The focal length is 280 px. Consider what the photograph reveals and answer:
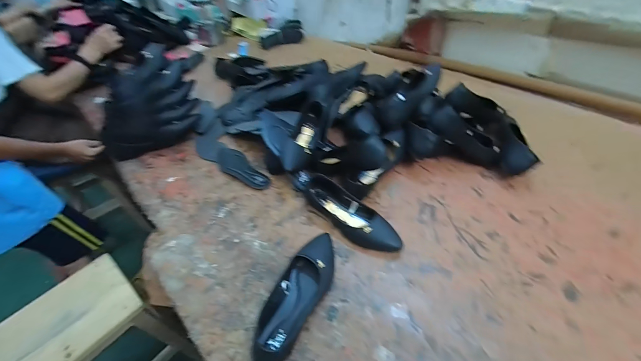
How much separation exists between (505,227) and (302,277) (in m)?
0.45

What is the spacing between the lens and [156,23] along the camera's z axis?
173.5 centimetres

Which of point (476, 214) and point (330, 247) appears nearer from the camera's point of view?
point (330, 247)

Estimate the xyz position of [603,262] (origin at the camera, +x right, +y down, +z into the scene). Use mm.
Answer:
(548, 158, 535)

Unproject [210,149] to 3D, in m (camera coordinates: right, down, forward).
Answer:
(-0.346, -0.098, 0.871)

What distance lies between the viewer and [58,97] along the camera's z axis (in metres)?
1.08

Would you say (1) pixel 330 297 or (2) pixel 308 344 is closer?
(2) pixel 308 344

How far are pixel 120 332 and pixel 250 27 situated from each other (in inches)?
70.69

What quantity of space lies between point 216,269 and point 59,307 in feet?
1.82

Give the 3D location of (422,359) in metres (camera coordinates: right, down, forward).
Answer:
(0.158, 0.276, 0.426)

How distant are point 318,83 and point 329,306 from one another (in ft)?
2.09

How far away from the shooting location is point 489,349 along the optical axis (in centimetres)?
42.9

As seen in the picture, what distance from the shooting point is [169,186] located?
0.76 metres

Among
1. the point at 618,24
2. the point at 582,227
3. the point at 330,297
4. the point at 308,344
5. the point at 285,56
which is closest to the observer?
the point at 308,344

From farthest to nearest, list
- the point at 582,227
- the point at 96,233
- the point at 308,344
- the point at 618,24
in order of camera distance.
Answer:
the point at 96,233, the point at 618,24, the point at 582,227, the point at 308,344

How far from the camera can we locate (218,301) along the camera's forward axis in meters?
0.52

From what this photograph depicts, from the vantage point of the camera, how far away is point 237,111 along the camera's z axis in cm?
93.1

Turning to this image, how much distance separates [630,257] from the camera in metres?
0.53

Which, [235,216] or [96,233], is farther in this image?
[96,233]

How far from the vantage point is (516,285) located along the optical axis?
0.50 m

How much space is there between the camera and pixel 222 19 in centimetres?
168.8

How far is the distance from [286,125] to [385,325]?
517 millimetres

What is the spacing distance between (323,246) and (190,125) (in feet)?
2.16
